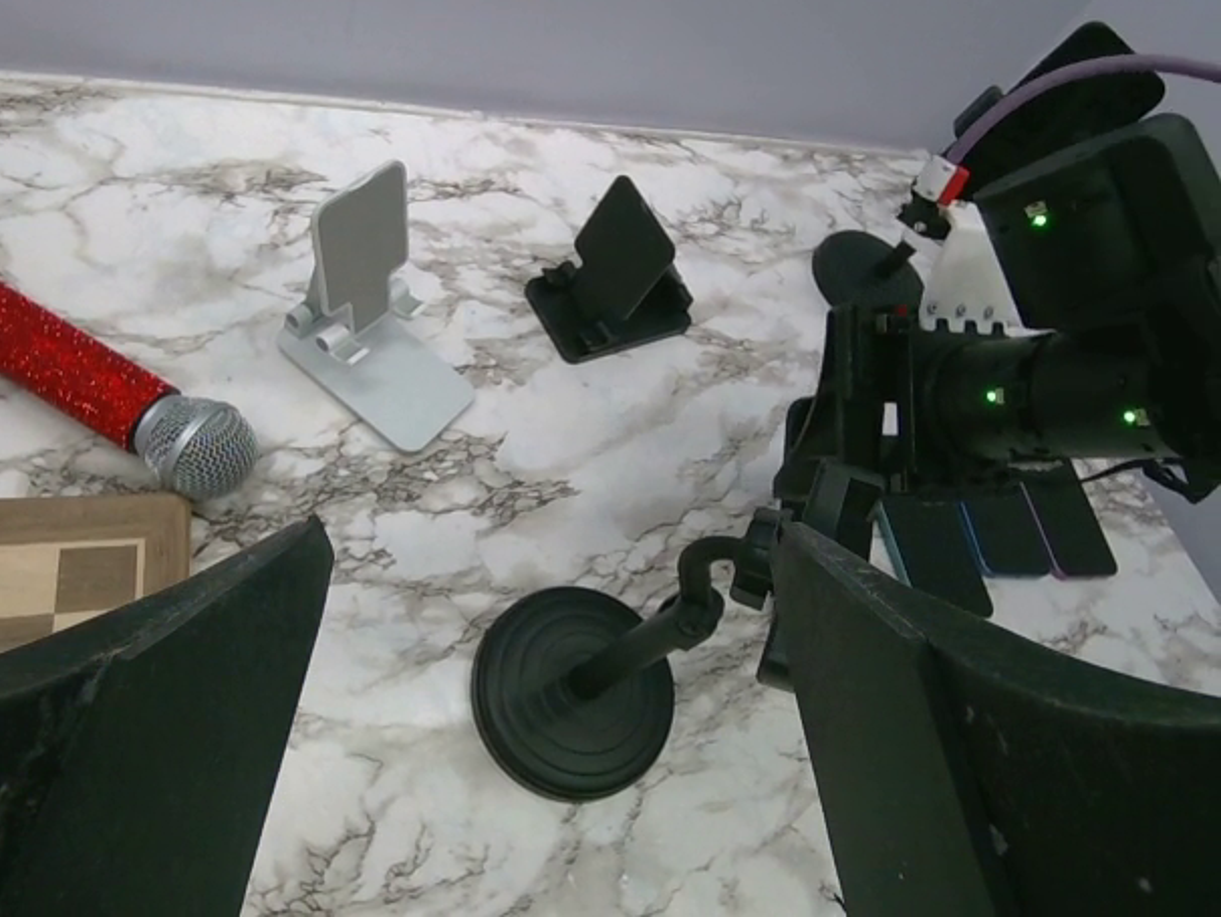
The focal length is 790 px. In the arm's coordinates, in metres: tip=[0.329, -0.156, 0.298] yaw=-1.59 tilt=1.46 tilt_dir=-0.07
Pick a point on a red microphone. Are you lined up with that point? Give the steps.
Red microphone: pixel (198, 444)
Where the gripper would land, going straight down: (354, 786)
Gap right in the picture ≈ -0.100 m
Gap up in the picture ≈ 0.137 m
Picture right, in the arm's axes = (cos(yaw), sin(yaw)) = (cos(-1.59), sin(-1.59)) = (-0.019, -1.000)
Picture up, in the arm's axes = (-sin(yaw), cos(yaw)) = (1.000, -0.019)
Move = gap right * picture right + gap up * picture up = -0.100 * (-0.019, -1.000) + 0.137 * (1.000, -0.019) = (0.139, 0.097) m
New position = tip + move = (0.329, -0.156) + (0.139, 0.097) = (0.468, -0.059) m
Length of the move = sqrt(0.139^2 + 0.097^2) = 0.169 m
Lined up (within 0.02 m)? 0.169 >= 0.02, so no
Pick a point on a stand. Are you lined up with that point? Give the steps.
Stand: pixel (627, 301)
Where the gripper would land, going straight down: (354, 786)
Gap right in the picture ≈ 0.122 m
Gap up in the picture ≈ 0.289 m
Picture right, in the arm's axes = (cos(yaw), sin(yaw)) = (cos(-1.59), sin(-1.59)) = (-0.019, -1.000)
Picture up, in the arm's axes = (-sin(yaw), cos(yaw)) = (1.000, -0.019)
Move = gap right * picture right + gap up * picture up = 0.122 * (-0.019, -1.000) + 0.289 * (1.000, -0.019) = (0.287, -0.127) m
New position = tip + move = (0.329, -0.156) + (0.287, -0.127) = (0.616, -0.283) m
Length of the move = sqrt(0.287^2 + (-0.127)^2) = 0.314 m
Lined up (within 0.02 m)? 0.314 >= 0.02, so no
